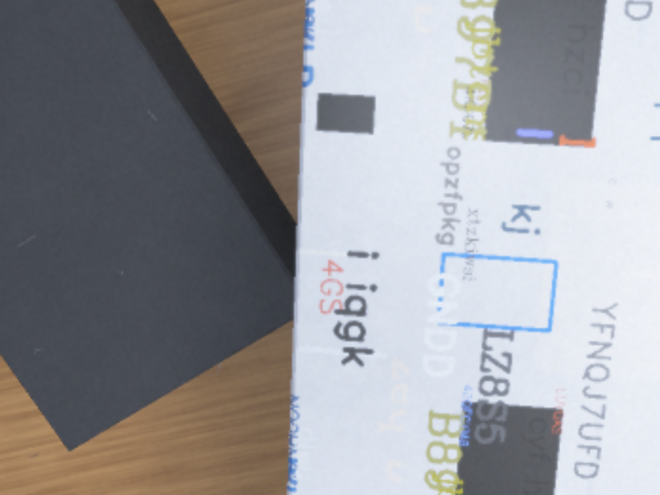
Prompt: Along the viewing direction, how far away is the box @ column 528, row 245?
Response: approximately 5.9 inches

Prompt: Is the spot at column 279, row 387 nearer the camera than the spot at column 513, row 334, or is it the reverse?
Response: the spot at column 513, row 334

Prompt: Which is more close to camera, the spot at column 311, row 336 or the spot at column 59, row 135?
Response: the spot at column 311, row 336

Prompt: Compared with the spot at column 74, row 393, is the spot at column 590, row 313 farther from the camera? Write 1 for yes and 0 for no.
Response: 0

